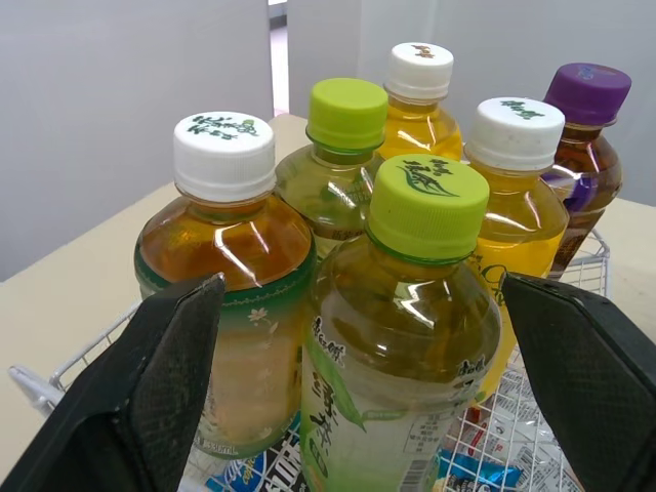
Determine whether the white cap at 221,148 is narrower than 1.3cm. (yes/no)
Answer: No
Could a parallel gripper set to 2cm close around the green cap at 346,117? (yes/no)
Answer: No
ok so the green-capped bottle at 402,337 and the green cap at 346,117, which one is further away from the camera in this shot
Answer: The green cap
